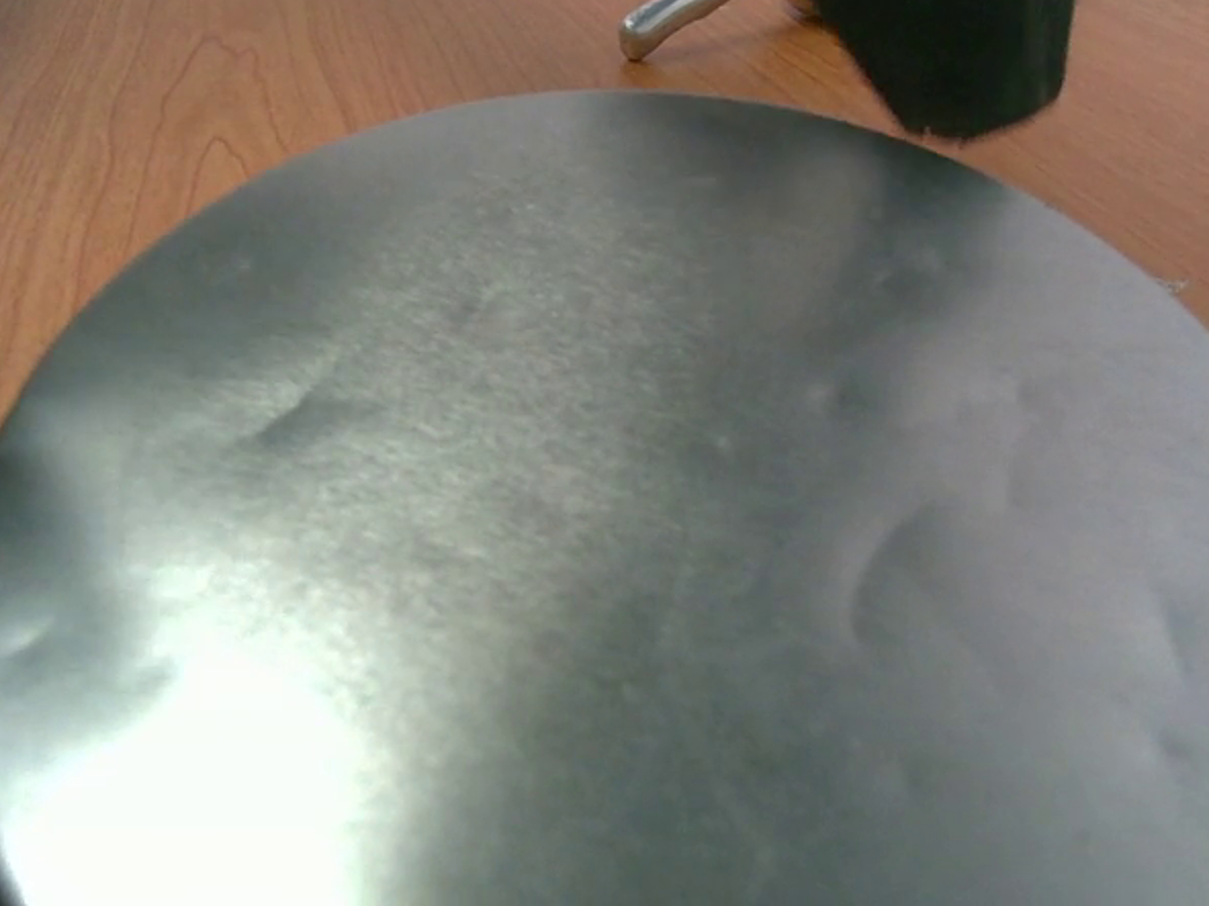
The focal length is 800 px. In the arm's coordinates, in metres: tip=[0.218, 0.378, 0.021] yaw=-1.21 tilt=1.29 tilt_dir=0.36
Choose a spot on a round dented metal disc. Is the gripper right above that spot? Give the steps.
Round dented metal disc: pixel (575, 497)
Spot straight below the gripper: (652, 697)
Offset right in the picture: about -0.005 m
Offset up in the picture: about -0.018 m, ignoring height (the point only appears above the landing spot because of the viewpoint)
Picture right, in the arm's axes = (cos(yaw), sin(yaw)) = (cos(-1.21), sin(-1.21)) = (0.353, -0.936)
Picture up, in the arm's axes = (-sin(yaw), cos(yaw)) = (0.936, 0.353)
Move = offset right * picture right + offset up * picture up = -0.005 * (0.353, -0.936) + (-0.018) * (0.936, 0.353) = (-0.019, -0.002) m
Target = tip + move = (0.218, 0.378) + (-0.019, -0.002) = (0.199, 0.376) m
Distance to move = sqrt((-0.019)^2 + (-0.002)^2) = 0.019 m
Lined up (within 0.02 m)? 0.019 < 0.02, so yes
